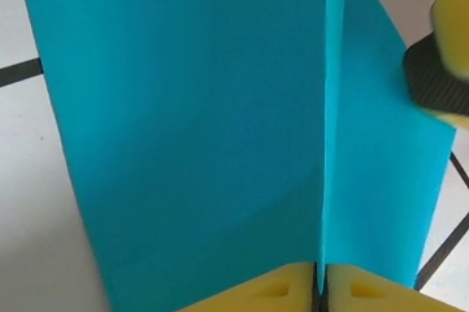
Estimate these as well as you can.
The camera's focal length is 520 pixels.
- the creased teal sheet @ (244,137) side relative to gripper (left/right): Left
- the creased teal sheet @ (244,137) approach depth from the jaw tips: 1.8 inches
